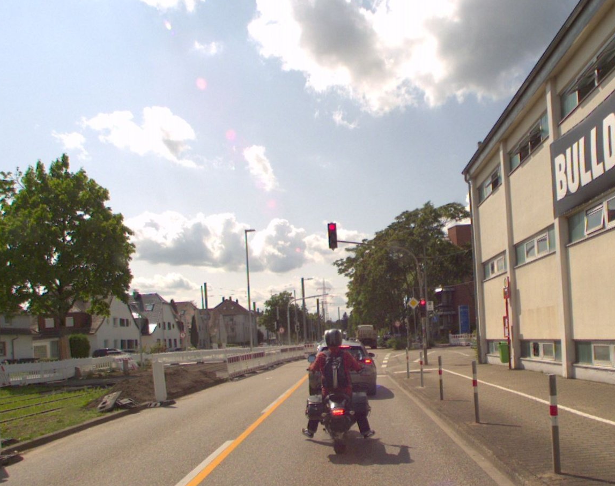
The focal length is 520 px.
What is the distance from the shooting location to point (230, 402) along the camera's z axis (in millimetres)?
13168

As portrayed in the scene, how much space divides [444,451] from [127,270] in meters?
28.4

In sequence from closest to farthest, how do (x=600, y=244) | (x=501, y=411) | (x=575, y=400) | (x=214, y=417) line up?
(x=501, y=411) < (x=575, y=400) < (x=214, y=417) < (x=600, y=244)

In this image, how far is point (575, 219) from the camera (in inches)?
520

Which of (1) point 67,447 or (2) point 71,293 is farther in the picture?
(2) point 71,293

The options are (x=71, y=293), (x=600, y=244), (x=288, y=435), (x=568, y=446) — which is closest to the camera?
(x=568, y=446)

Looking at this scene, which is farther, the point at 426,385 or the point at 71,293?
the point at 71,293

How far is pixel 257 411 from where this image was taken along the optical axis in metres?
10.7

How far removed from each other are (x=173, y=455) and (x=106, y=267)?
2379 cm

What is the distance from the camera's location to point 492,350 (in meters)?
20.7

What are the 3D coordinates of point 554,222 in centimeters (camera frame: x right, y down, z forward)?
(676, -54, 1406)

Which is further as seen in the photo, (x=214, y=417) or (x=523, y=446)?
(x=214, y=417)

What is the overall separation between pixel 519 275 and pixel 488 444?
1219cm

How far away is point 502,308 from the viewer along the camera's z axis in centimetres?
1905

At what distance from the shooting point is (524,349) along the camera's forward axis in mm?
17157

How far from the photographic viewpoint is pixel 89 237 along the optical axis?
2781 centimetres

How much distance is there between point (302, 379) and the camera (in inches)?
756

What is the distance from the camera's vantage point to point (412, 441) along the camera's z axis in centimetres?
700

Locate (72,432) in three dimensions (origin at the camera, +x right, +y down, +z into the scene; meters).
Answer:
(-4.47, 3.59, 9.82)

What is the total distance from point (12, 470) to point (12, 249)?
21119 millimetres

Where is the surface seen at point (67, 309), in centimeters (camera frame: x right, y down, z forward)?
(-1364, 397, 3075)

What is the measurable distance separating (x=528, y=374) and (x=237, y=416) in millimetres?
9230

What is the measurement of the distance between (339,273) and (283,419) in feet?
219
